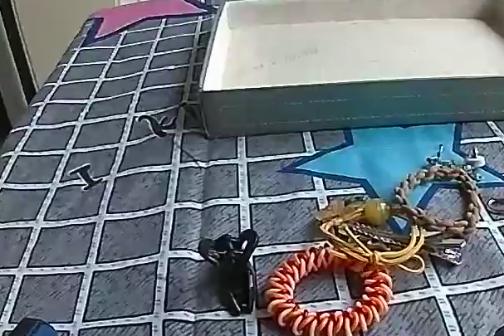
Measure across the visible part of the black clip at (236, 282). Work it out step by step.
Real size ≈ 3.8 cm
Edges: (226, 234), (243, 314)
Apparent size = sqrt((243 - 226)^2 + (314 - 234)^2) = 82 px
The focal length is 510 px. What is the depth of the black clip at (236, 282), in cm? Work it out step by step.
Depth = focal length * real size / apparent size = 510 * 3.8 / 82 = 23.6 cm
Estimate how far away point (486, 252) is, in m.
0.238
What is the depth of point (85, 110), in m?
0.401
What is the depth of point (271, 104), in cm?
32.7
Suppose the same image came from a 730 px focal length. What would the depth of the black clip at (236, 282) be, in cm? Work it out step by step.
Depth = focal length * real size / apparent size = 730 * 3.8 / 82 = 33.8 cm
